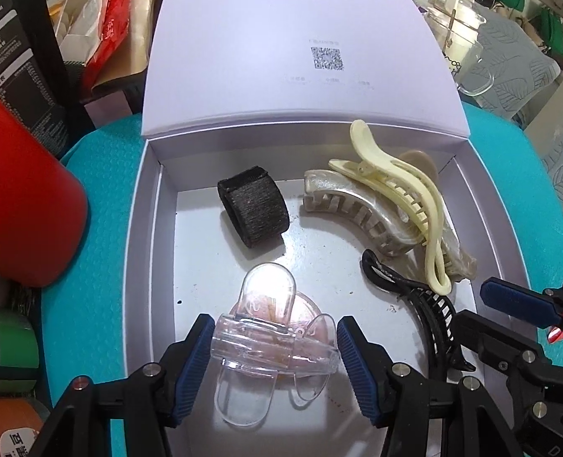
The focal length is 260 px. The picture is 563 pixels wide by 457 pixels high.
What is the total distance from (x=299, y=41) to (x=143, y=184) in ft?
0.420

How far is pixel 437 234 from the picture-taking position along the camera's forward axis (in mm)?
121

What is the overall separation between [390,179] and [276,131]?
0.067 metres

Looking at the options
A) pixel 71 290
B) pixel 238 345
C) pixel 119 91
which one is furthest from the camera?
pixel 119 91

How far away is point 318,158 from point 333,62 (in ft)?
0.217

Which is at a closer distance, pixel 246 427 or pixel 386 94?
pixel 246 427

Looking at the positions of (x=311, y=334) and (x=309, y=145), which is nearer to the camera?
(x=311, y=334)

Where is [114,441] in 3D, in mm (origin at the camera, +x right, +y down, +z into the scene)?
(-112, 139, 97)

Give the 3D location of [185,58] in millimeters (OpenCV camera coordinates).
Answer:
(-57, -107, 124)

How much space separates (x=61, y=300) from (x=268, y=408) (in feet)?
0.558

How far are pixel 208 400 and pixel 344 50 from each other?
23.1cm

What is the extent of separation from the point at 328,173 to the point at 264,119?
0.048 metres

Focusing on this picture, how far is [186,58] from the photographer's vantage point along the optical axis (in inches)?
4.90

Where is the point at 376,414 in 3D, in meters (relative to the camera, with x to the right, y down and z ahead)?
(0.029, 0.054, 0.057)

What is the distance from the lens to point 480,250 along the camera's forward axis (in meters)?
0.147

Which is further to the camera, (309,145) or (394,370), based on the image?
(309,145)

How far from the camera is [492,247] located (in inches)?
5.30

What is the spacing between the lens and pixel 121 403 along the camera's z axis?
0.055 m

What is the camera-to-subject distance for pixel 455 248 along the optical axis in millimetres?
130

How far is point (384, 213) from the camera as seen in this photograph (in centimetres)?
13.4

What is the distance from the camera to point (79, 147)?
18.5 cm

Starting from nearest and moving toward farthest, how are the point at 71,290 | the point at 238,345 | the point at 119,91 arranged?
the point at 238,345, the point at 71,290, the point at 119,91

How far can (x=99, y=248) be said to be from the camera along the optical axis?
0.153 m
